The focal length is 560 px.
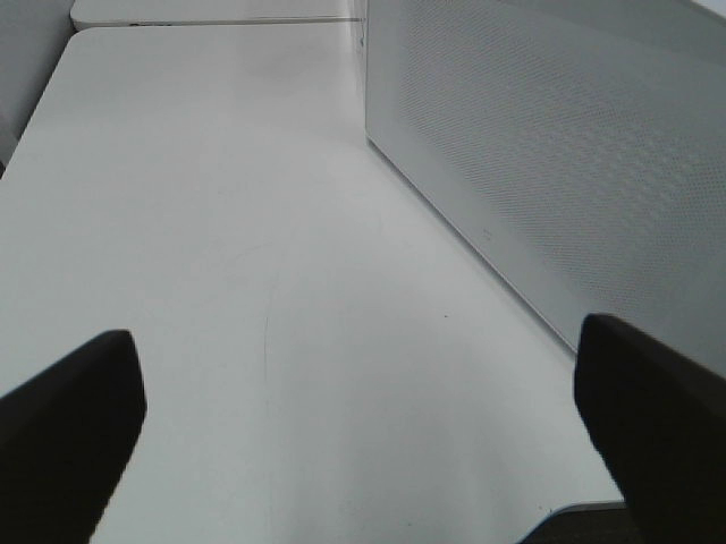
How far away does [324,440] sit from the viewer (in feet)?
1.183

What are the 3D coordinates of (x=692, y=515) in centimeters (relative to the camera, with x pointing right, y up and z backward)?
(5.2, -4.2, -8.8)

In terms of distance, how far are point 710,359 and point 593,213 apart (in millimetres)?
95

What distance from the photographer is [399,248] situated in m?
0.462

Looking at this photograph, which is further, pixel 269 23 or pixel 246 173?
pixel 269 23

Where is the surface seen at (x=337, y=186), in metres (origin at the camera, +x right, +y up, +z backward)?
(-0.021, 0.056, -0.509)

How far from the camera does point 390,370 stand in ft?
1.287

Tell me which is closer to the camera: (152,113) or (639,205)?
(639,205)

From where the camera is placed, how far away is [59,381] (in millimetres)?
92

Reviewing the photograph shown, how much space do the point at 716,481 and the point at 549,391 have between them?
31.6 centimetres

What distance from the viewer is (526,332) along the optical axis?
41.1cm

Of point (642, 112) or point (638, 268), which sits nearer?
point (642, 112)

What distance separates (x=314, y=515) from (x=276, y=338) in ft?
0.406

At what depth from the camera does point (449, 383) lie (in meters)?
0.386

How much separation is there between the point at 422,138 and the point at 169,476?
0.994 feet

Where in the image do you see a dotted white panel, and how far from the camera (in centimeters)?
(543,146), 33.5 centimeters

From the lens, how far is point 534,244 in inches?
15.03

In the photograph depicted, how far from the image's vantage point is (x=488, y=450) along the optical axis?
357 millimetres
